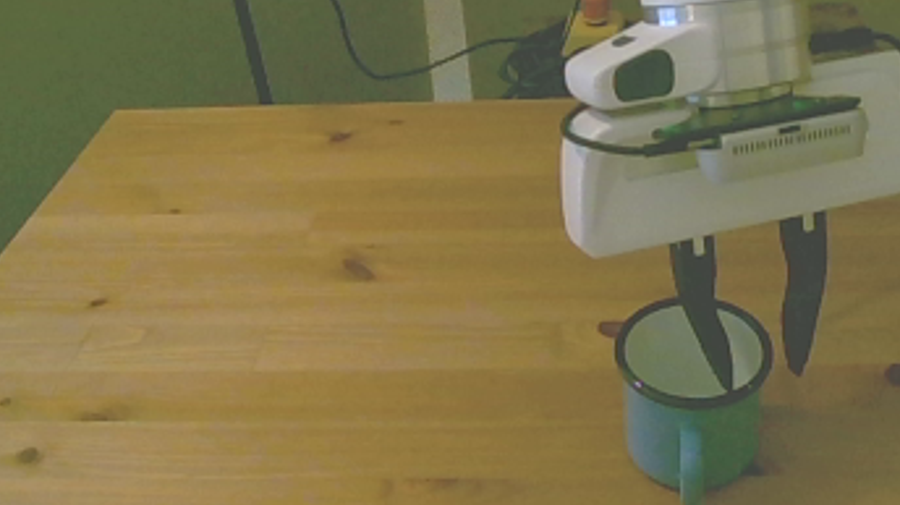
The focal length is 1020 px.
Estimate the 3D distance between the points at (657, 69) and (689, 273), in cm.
11.8
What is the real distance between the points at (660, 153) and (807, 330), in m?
0.14
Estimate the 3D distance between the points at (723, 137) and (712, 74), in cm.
4.6
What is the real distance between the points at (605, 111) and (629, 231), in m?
0.07
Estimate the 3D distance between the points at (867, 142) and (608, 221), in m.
0.15
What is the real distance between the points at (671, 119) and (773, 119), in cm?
6.2
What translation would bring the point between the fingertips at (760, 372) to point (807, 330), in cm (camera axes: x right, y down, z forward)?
2.5, -2.6, -1.1
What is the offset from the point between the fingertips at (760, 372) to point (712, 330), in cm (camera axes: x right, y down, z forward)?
-3.1, -2.8, -2.4
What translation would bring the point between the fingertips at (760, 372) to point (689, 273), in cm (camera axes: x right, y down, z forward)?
-4.5, -6.1, -3.4
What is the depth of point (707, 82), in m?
0.51
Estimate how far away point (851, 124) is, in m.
0.56
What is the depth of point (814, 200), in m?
0.56
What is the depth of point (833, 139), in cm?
55.1
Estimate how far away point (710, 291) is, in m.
0.56
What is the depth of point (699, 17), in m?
0.50
